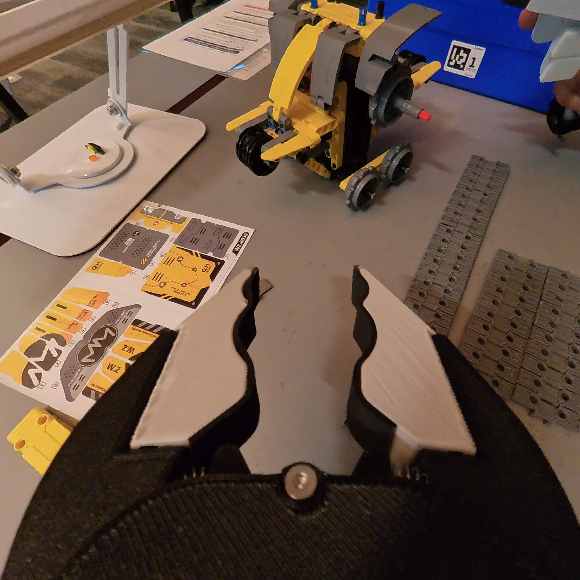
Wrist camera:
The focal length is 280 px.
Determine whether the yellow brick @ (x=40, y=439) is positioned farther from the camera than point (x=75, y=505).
Yep
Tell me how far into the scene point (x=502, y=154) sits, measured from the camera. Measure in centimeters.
Roughly 29.7 cm from the viewpoint.
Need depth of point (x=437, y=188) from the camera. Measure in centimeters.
About 28.0 cm.
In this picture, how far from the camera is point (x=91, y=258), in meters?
The camera is 0.270 m from point (x=91, y=258).
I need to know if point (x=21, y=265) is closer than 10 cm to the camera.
Nope
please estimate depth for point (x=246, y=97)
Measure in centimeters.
39.4 cm from the camera.
